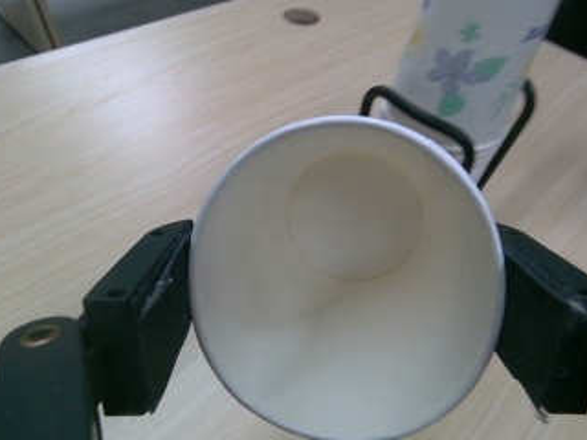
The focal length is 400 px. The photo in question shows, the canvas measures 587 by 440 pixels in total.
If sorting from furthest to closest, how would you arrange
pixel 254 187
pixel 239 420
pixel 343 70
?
pixel 343 70, pixel 239 420, pixel 254 187

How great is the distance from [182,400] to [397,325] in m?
0.17

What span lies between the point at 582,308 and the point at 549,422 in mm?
227

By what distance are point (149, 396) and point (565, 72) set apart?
61.3 centimetres

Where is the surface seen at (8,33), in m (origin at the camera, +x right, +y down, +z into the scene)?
(-1.095, -0.715, 1.512)

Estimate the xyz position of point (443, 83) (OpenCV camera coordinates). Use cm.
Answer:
(7.1, -6.5, 19.0)

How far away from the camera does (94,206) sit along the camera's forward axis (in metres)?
0.30

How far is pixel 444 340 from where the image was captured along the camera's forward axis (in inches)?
3.58

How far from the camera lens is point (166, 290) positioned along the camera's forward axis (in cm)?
7.7

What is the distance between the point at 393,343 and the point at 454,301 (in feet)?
0.06

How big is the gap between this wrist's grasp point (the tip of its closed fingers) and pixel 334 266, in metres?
0.02

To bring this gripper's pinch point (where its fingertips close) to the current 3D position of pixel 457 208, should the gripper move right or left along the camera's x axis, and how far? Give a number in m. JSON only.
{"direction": "right", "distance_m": 0.028}

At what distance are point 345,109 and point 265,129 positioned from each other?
92 millimetres

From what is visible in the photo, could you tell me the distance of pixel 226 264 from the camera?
95 mm

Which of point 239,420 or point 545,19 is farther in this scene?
point 239,420

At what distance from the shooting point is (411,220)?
11.7cm

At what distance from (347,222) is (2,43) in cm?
187.6

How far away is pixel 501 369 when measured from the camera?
0.829ft

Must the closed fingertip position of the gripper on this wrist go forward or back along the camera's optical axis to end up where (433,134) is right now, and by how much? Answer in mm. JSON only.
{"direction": "forward", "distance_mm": 95}

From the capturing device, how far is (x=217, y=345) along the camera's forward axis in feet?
0.29

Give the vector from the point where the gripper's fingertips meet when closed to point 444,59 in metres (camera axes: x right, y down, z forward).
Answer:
(0.061, -0.082, 0.070)

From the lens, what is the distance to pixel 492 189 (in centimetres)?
35.7

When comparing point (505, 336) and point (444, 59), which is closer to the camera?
point (505, 336)

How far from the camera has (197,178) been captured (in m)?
0.33

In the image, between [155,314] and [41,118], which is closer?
[155,314]

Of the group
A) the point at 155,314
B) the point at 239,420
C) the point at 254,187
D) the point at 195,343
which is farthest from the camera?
the point at 195,343

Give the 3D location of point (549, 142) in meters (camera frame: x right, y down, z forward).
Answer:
(0.264, -0.080, 0.409)
